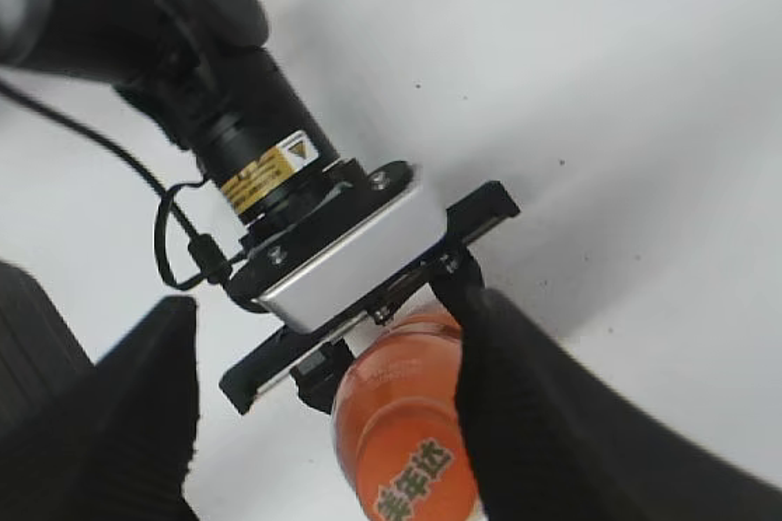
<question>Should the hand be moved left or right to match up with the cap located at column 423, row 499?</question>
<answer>right</answer>
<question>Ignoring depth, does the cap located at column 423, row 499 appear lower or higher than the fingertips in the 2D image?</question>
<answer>lower</answer>
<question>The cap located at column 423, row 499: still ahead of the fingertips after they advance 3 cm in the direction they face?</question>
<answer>no</answer>
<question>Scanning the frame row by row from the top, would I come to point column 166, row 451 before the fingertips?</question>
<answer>no</answer>
